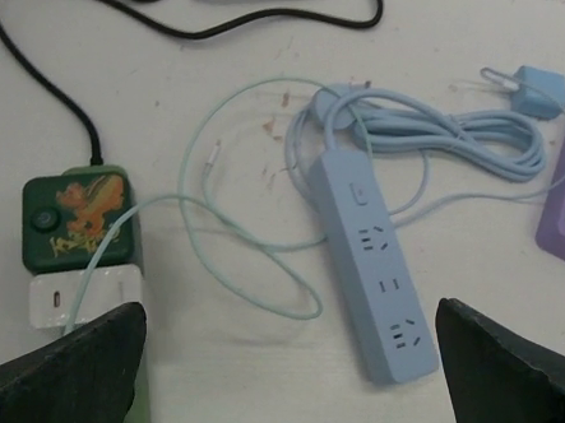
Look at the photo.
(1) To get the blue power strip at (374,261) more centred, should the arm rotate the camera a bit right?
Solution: yes
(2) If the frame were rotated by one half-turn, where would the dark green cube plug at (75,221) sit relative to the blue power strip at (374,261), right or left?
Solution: right
